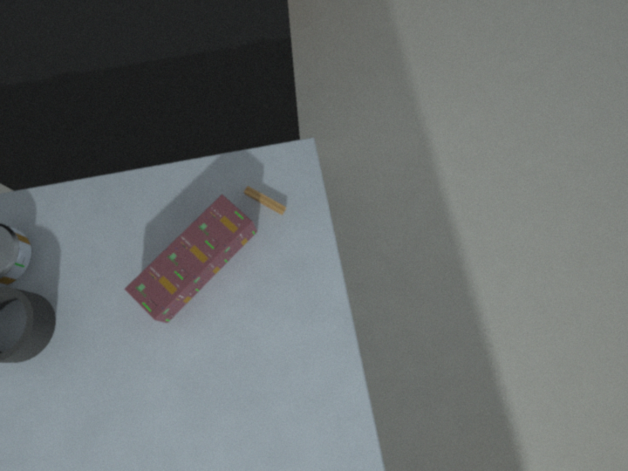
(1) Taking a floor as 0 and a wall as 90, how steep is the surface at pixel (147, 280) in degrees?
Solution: ~0°.
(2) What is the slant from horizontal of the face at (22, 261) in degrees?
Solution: ~90°.
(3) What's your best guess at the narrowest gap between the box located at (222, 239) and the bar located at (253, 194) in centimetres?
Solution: ~2.8 centimeters.
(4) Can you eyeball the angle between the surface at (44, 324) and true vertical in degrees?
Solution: ~0°.
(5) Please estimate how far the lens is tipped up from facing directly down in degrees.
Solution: ~16°.
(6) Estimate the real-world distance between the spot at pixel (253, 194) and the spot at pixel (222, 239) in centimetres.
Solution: ~9.3 centimeters.
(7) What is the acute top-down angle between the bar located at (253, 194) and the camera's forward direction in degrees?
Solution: ~57°.
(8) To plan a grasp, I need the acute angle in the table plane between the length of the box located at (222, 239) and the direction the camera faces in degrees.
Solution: ~45°.
